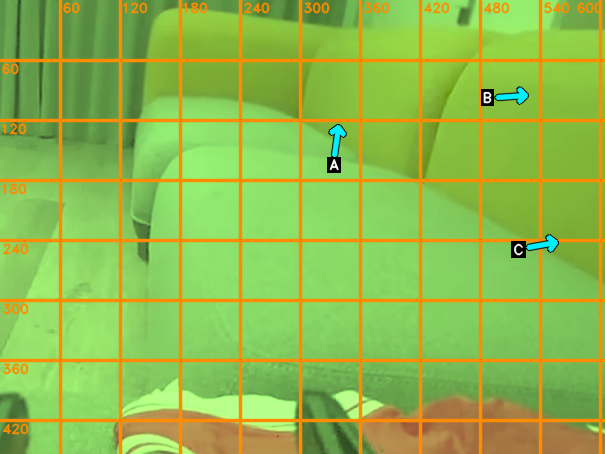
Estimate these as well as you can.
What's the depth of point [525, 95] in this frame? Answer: Approx. 53.7 in
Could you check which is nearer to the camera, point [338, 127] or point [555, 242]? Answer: Point [555, 242]
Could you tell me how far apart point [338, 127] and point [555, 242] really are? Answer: Approx. 47.1 in
